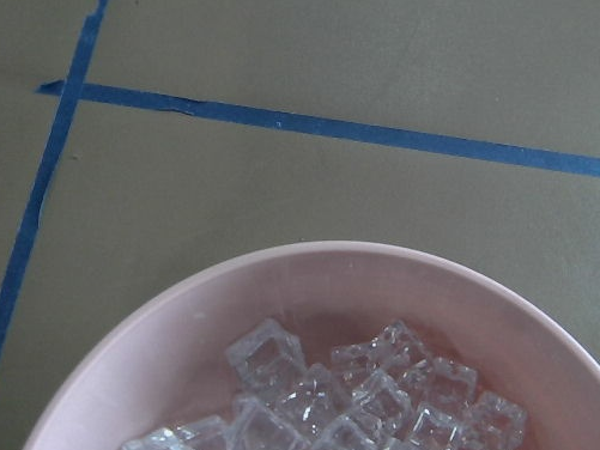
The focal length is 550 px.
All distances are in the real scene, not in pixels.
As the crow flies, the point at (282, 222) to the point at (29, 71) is 16.3 cm.
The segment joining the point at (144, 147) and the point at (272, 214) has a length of 7.7 cm.
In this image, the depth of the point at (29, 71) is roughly 31.1 cm.
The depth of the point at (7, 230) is 29.0 cm.
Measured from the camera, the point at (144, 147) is 29.6 cm away.
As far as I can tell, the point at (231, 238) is 28.2 cm from the camera.
